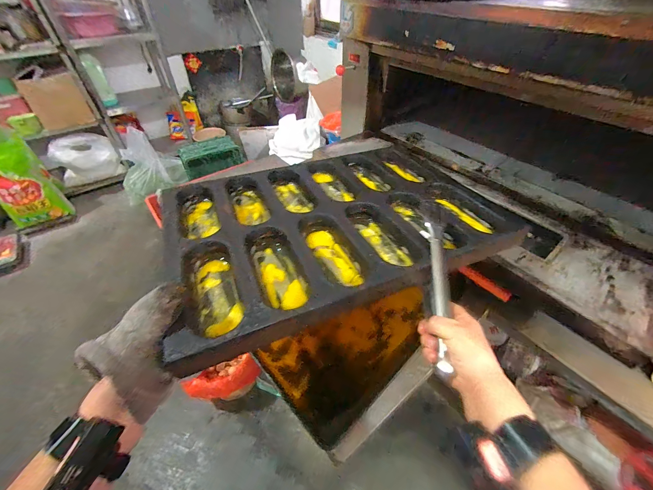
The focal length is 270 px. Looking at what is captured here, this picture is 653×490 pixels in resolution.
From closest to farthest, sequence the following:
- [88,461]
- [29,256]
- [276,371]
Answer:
1. [88,461]
2. [276,371]
3. [29,256]

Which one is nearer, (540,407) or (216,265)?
(216,265)

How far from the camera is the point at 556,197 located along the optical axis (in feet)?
2.454

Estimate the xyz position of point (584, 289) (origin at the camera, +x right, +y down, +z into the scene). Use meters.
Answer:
(0.520, 0.089, 0.552)

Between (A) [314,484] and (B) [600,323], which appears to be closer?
(B) [600,323]

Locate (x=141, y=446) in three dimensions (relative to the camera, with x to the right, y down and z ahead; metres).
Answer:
(-0.746, 0.814, 1.106)

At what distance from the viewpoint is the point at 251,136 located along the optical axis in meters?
1.761

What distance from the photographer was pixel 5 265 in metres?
1.744

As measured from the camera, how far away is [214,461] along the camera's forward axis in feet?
3.631

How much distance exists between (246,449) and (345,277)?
1119 millimetres

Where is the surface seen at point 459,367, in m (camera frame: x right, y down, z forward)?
(0.157, 0.145, 0.323)

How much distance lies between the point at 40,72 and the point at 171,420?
7.926 ft

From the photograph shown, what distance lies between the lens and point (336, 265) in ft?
1.514

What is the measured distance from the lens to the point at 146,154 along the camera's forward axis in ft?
7.463

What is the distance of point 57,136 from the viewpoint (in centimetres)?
197.1

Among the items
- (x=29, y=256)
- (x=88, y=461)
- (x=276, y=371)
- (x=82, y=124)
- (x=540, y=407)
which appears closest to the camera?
(x=88, y=461)

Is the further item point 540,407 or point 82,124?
point 82,124

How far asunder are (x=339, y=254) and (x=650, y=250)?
755 mm

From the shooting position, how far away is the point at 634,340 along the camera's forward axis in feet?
1.570

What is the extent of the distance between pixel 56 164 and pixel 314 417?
2.683 meters

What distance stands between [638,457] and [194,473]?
1.507 metres

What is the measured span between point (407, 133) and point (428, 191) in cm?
52.1

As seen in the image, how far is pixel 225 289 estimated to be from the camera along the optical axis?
1.386ft
